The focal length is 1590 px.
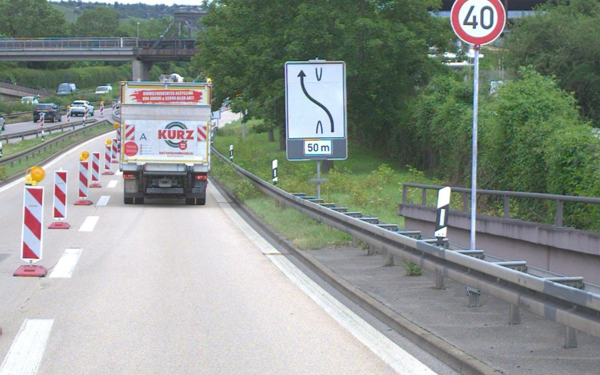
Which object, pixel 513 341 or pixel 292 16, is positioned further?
pixel 292 16

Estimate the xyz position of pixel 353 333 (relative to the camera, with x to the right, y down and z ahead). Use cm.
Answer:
(54, 146, 1602)

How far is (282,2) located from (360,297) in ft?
142

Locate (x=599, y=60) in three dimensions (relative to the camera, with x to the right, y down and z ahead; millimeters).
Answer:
(12756, -5364, 68045)

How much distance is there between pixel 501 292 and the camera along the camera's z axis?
14628 mm

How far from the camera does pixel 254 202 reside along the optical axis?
149 feet

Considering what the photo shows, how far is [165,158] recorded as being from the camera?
43.9 metres

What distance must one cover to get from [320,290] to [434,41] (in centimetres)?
3688

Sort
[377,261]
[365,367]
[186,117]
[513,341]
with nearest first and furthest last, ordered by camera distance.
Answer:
[365,367]
[513,341]
[377,261]
[186,117]

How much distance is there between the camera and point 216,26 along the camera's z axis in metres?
74.2

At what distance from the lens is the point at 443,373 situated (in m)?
13.0

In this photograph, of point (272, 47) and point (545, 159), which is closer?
point (545, 159)

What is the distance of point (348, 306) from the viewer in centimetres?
1902

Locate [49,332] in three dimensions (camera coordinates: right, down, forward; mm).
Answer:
(-2454, 1406, 15519)

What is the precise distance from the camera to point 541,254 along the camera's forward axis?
18.3 m

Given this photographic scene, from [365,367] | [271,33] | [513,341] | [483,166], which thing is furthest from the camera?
[271,33]

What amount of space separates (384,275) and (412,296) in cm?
317

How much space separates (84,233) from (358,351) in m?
19.5

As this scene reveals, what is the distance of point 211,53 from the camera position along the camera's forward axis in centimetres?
7506

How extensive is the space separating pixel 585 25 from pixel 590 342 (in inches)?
2205

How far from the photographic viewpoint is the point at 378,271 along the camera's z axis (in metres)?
22.6

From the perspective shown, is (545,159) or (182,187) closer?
(545,159)

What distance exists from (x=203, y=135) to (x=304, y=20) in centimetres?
2111
